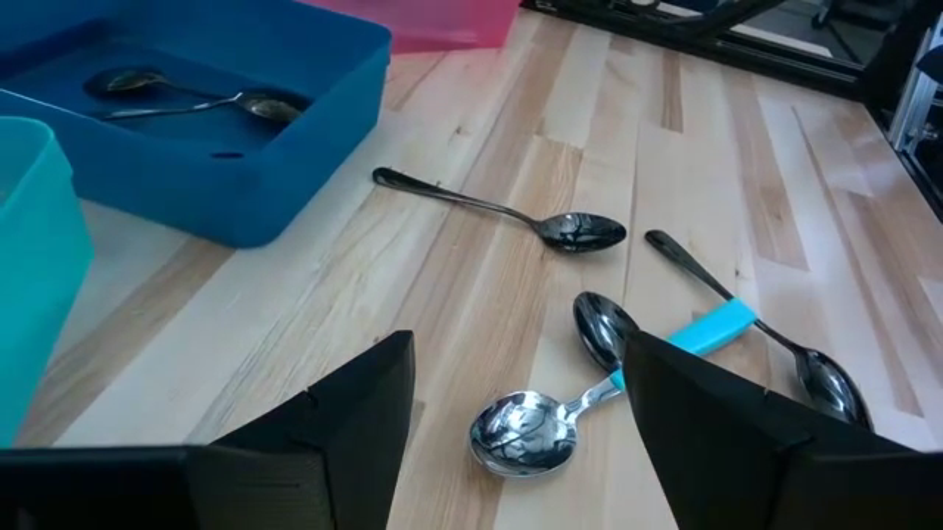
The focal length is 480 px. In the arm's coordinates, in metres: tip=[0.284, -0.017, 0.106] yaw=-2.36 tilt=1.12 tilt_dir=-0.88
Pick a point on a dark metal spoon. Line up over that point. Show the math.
Dark metal spoon: at (575, 233)
Spot straight below the gripper: (449, 513)
Error right in the image ~ 0.072 m
Error up in the image ~ 0.165 m
Image right, in the arm's axes = (cos(yaw), sin(yaw)) = (cos(-2.36), sin(-2.36)) = (-0.710, -0.704)
Image up, in the arm's axes = (-sin(yaw), cos(yaw)) = (0.704, -0.710)
Move = error right * image right + error up * image up = 0.072 * (-0.710, -0.704) + 0.165 * (0.704, -0.710) = (0.065, -0.168) m
Goal = tip + move = (0.284, -0.017) + (0.065, -0.168) = (0.349, -0.185) m
Length of the move = sqrt(0.065**2 + (-0.168)**2) = 0.180 m
Lined up before moving (within 0.02 m)? 0.180 >= 0.02, so no
